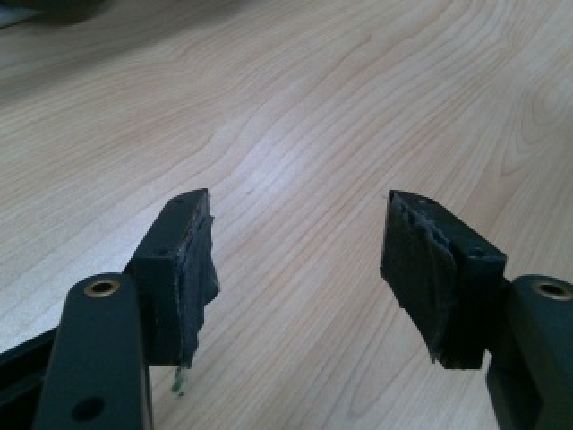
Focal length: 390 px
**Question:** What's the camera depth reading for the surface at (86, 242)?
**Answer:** It's roughly 146 millimetres from the lens.

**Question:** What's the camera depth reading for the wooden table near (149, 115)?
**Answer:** It's roughly 183 millimetres from the lens.

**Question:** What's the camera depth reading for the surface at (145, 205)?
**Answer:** It's roughly 162 millimetres from the lens.

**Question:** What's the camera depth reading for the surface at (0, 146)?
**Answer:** It's roughly 151 millimetres from the lens.

